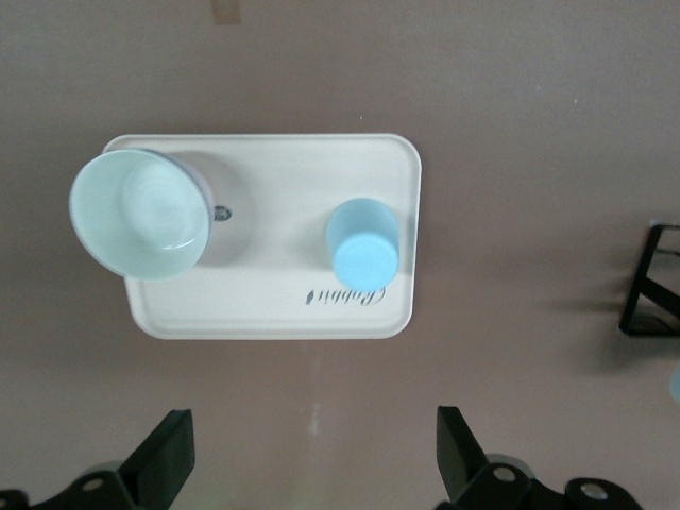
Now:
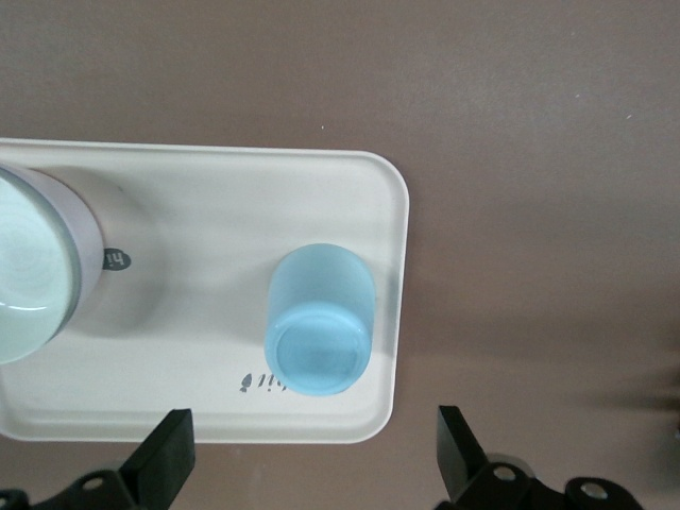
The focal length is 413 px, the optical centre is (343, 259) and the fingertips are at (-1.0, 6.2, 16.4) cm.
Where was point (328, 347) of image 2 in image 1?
[372, 259]
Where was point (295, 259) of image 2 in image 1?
[345, 208]
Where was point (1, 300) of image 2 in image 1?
[153, 242]
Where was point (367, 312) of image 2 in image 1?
[395, 239]
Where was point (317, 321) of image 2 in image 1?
[364, 244]
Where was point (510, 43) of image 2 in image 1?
[490, 53]
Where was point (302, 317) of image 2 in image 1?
[354, 242]
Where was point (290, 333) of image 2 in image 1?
[348, 253]
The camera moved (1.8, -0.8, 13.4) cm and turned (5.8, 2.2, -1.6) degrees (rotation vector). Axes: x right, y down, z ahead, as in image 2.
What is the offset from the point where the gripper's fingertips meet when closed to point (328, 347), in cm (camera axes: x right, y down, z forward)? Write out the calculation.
Same point in image 1: (372, 259)
Lens distortion: small
Without the rotation = (372, 259) rotated by (-5.8, -2.2, 1.6) degrees = (356, 302)
Shift in y = 302 - 347 = -45 px
Pixels from centre = 302 - 259 = 43 px
Depth = (focal length * move down - pixels from centre * move ahead) / shift = (413 * (-0.8) - 43 * 13.4) / (-45) = (-330.4 - 576.2) / (-45) = -906.6 / (-45) = 20.1 cm
Right of the camera = (x - centre x) * depth / focal length = (328 - 343) * 20.1 / 413 = -0.7 cm
Down from the camera = (y - centre y) * depth / focal length = (347 - 259) * 20.1 / 413 = 4.3 cm
Offset = (right, down, depth) - fingertips = (-0.7, 4.3, 20.1) - (-1.0, 6.2, 16.4) = (0.3, -1.9, 3.7) cm
If I closed now, would that point be between the fingertips? no
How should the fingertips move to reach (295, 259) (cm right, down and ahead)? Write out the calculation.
Same point in image 1: (345, 208)
Lens distortion: small
Without the rotation = (345, 208) rotated by (-5.8, -2.2, 1.6) degrees = (330, 250)
Shift in x = 330 - 295 = 35 px
Pixels from centre = 330 - 343 = -13 px
Depth = (focal length * move right - pixels from centre * move ahead) / shift = (413 * 1.8 - (-13) * 13.4) / 35 = (743.4 - (-174.2)) / 35 = 917.6 / 35 = 26.2 cm
Right of the camera = (x - centre x) * depth / focal length = (295 - 343) * 26.2 / 413 = -3.0 cm
Down from the camera = (y - centre y) * depth / focal length = (259 - 259) * 26.2 / 413 = 0.0 cm
Offset = (right, down, depth) - fingertips = (-3.0, 0.0, 26.2) - (-1.0, 6.2, 16.4) = (-2.0, -6.2, 9.8) cm
If I closed now, would that point be between the fingertips? no
